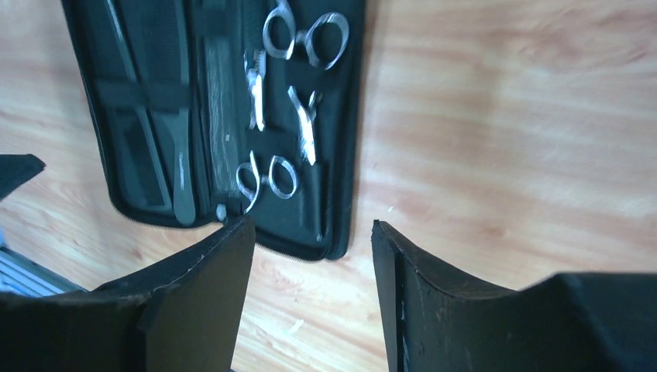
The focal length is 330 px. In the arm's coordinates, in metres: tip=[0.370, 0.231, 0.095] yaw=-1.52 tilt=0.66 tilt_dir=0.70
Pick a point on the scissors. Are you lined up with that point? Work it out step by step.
Scissors: pixel (300, 38)
Where the gripper would land if lowered straight down: (369, 171)
Gap right in the image ≈ -0.038 m
Gap up in the image ≈ 0.080 m
Image right, in the arm's axes = (cos(yaw), sin(yaw)) = (cos(-1.52), sin(-1.52)) = (0.051, -0.999)
Image up, in the arm's axes = (-sin(yaw), cos(yaw)) = (0.999, 0.051)
Move = gap right × image right + gap up × image up = -0.038 × (0.051, -0.999) + 0.080 × (0.999, 0.051) = (0.078, 0.042) m
Target = tip + move = (0.370, 0.231) + (0.078, 0.042) = (0.448, 0.273) m
Distance to move = √(0.078² + 0.042²) = 0.089 m
Lined up (within 0.02 m)? 0.089 ≥ 0.02, so no
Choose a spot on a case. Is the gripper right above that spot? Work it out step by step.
Case: pixel (211, 110)
Where the gripper would land if lowered straight down: (369, 171)
Gap right in the image ≈ -0.117 m
Gap up in the image ≈ 0.035 m
Image right, in the arm's axes = (cos(yaw), sin(yaw)) = (cos(-1.52), sin(-1.52)) = (0.051, -0.999)
Image up, in the arm's axes = (-sin(yaw), cos(yaw)) = (0.999, 0.051)
Move = gap right × image right + gap up × image up = -0.117 × (0.051, -0.999) + 0.035 × (0.999, 0.051) = (0.029, 0.119) m
Target = tip + move = (0.370, 0.231) + (0.029, 0.119) = (0.399, 0.350) m
Distance to move = √(0.029² + 0.119²) = 0.122 m
Lined up (within 0.02 m)? 0.122 ≥ 0.02, so no
